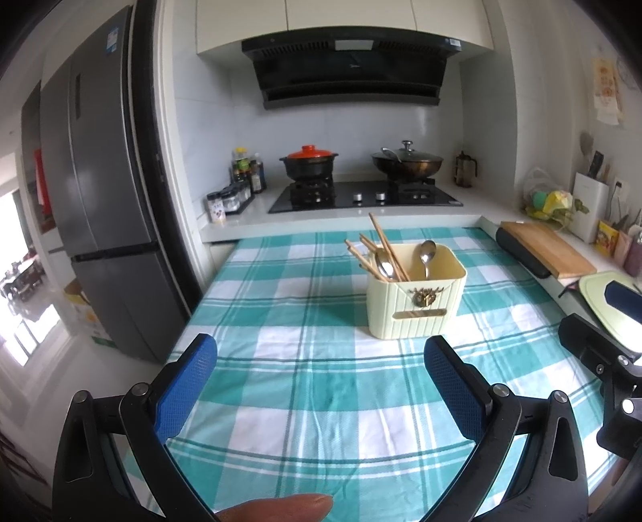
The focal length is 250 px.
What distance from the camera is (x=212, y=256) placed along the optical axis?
2.936 feet

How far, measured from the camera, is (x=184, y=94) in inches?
24.95

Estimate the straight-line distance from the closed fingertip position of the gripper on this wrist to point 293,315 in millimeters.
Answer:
378

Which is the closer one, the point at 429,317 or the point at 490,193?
the point at 429,317

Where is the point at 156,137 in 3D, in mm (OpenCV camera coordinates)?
(-520, -411, 586)

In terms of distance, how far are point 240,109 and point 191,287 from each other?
0.946 meters

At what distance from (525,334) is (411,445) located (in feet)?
1.085

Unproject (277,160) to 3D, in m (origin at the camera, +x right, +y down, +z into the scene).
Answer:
(-0.223, -0.568, 1.235)

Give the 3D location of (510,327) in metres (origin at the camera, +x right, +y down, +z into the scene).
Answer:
(0.392, 0.125, 0.383)

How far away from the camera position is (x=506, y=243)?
59.9 cm

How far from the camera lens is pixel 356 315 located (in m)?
0.484

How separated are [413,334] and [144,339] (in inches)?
54.40

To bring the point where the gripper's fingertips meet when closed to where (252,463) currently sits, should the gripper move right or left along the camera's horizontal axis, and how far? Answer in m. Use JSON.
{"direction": "left", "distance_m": 0.087}

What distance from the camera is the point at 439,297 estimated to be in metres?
0.363

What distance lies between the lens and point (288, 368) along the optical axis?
1.262 ft

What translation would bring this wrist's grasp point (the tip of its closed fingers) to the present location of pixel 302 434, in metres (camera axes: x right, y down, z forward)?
(-0.023, 0.194, 0.150)

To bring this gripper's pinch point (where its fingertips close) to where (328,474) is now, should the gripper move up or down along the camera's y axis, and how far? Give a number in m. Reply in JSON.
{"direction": "down", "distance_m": 0.223}

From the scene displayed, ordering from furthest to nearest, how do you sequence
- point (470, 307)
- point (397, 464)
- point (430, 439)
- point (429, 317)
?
point (470, 307) > point (429, 317) > point (430, 439) > point (397, 464)

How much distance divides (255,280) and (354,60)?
3.334ft

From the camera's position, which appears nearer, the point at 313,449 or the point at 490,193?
the point at 313,449

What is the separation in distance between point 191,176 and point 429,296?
83.8 cm

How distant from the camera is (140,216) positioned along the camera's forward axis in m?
0.740

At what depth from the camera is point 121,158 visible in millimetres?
622

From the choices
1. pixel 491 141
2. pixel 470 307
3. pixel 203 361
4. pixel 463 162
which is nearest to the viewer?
pixel 203 361

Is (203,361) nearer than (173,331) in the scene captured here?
Yes

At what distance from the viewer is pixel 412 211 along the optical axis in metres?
0.810

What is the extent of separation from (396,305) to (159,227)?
2.684 feet
